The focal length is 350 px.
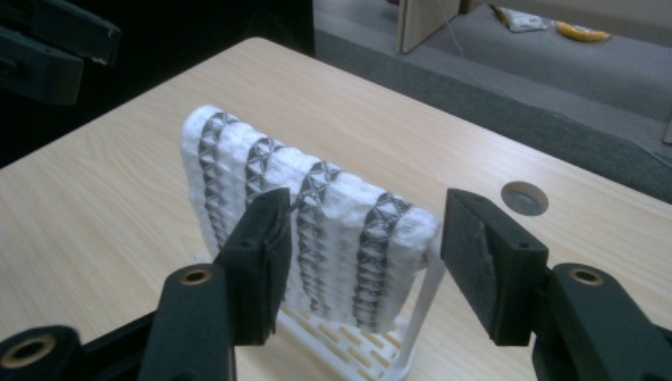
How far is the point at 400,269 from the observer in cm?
14.2

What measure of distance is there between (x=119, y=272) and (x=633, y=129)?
1.74 m

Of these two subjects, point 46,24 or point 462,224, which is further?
point 46,24

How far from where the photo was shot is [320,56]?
1.82 m

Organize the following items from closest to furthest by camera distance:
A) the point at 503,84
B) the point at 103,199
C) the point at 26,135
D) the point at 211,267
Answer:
the point at 211,267
the point at 103,199
the point at 26,135
the point at 503,84

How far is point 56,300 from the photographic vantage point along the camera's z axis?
330 millimetres

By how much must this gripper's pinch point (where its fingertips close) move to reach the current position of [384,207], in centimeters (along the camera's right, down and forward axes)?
(1.1, 0.0, 2.5)

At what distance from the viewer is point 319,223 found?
0.502 ft

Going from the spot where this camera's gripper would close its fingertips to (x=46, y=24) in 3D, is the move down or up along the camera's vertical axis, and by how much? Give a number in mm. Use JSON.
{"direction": "up", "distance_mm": 103}

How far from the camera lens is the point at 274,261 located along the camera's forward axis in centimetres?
8.0

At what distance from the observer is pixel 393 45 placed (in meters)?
1.84

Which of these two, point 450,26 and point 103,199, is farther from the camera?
point 450,26

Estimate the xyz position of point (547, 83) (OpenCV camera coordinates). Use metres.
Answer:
(0.967, -0.487, 1.560)

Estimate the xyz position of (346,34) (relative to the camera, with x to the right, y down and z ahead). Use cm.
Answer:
(6.1, -88.3, 194.7)

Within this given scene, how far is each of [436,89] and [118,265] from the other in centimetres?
149.8

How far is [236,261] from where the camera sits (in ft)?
0.23

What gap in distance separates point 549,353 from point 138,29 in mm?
1384

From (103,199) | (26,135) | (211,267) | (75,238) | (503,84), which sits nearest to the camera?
(211,267)

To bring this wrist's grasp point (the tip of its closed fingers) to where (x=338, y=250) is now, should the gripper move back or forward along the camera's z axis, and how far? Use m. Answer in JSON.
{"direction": "forward", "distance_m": 0.044}

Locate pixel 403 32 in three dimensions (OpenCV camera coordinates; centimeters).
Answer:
(33.4, -77.6, 169.0)

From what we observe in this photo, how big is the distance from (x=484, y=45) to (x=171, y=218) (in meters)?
1.87

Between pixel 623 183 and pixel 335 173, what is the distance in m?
1.43

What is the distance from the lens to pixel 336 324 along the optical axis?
292 millimetres

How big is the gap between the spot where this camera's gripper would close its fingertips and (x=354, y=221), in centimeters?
3.0

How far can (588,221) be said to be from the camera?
0.36 meters

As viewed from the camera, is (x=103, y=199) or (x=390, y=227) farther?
(x=103, y=199)

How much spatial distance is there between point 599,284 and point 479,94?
1.64 meters
